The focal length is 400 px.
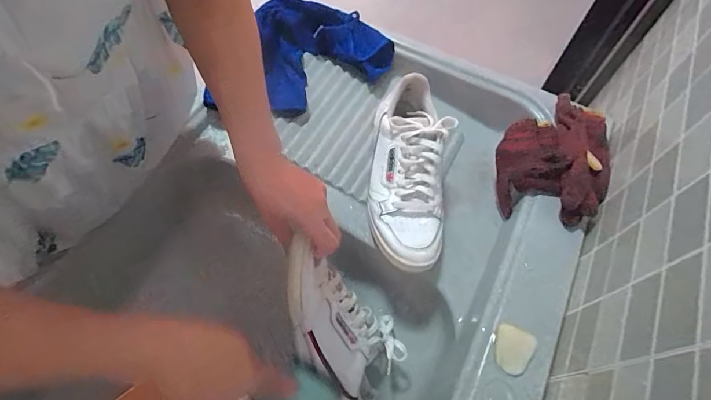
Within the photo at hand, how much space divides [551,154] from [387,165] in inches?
8.57

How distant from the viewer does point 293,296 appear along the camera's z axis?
449 millimetres

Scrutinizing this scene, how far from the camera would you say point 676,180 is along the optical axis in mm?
350

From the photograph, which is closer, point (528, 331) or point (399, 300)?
point (528, 331)

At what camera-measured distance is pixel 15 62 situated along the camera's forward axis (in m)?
0.218

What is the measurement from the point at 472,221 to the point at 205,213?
403mm

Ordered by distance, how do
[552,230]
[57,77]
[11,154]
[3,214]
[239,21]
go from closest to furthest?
[57,77] → [11,154] → [3,214] → [239,21] → [552,230]

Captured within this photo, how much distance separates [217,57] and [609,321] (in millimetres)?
439

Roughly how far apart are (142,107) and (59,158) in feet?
0.304

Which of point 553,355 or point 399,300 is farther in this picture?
point 399,300

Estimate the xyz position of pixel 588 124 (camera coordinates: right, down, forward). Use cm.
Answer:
(31.3, -10.2, 53.1)

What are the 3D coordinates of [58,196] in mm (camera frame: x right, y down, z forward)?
(-258, -3, 347)

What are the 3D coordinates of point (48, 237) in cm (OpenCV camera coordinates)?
(-29.6, 3.6, 38.6)

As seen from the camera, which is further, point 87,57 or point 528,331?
point 528,331

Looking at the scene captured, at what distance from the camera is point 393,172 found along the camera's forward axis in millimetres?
511

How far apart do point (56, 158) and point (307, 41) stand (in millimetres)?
413

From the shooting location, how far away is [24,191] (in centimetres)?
32.0

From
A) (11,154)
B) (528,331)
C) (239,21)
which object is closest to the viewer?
(11,154)

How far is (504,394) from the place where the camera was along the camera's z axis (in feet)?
1.329

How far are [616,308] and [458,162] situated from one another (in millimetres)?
329

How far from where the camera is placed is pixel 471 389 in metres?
0.407

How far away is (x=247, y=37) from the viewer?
0.396m

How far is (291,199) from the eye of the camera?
16.89 inches
